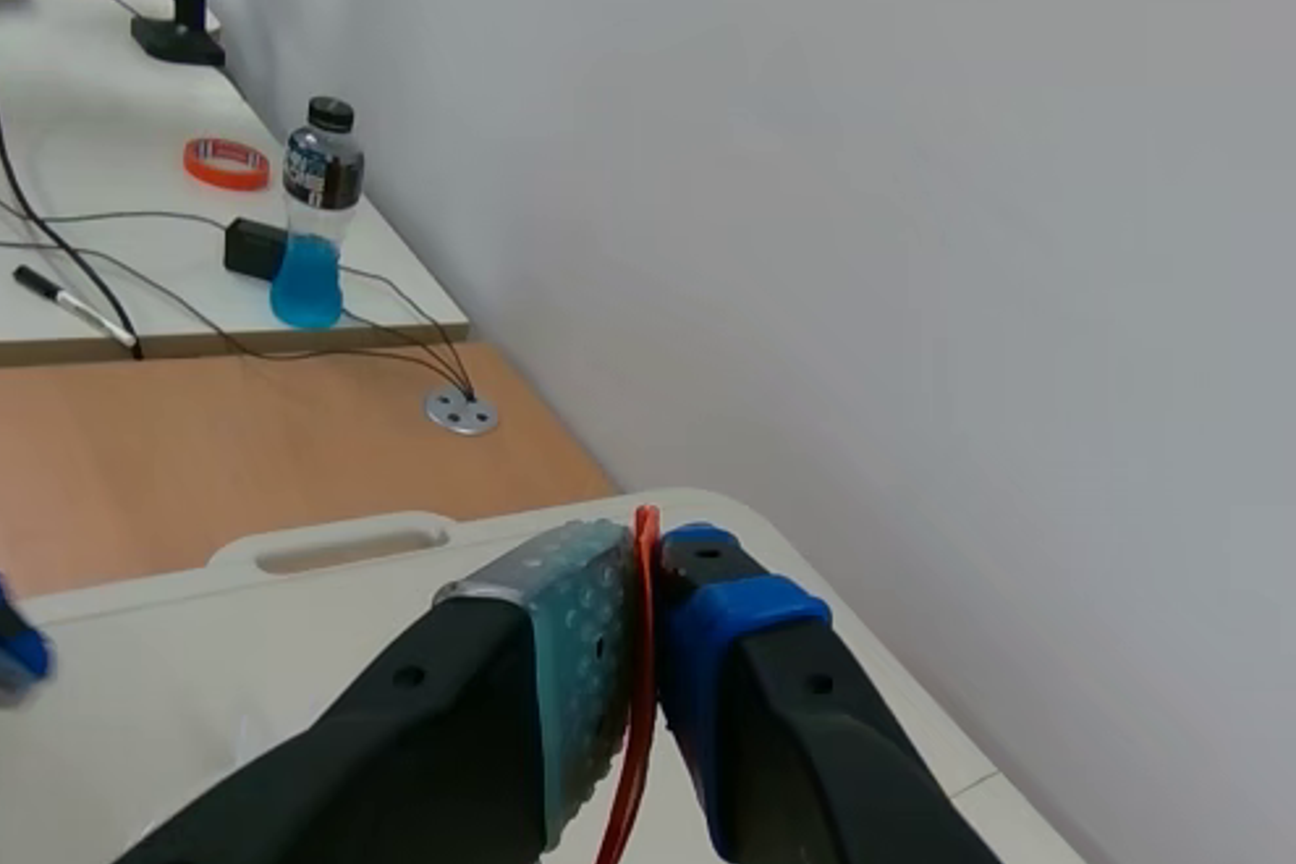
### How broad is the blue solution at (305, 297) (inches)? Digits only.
2.5

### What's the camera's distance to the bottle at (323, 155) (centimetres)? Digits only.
92.6

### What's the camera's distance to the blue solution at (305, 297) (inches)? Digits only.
40.2

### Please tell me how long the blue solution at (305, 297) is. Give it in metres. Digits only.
0.090

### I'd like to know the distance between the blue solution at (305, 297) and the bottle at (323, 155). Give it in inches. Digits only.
6.1

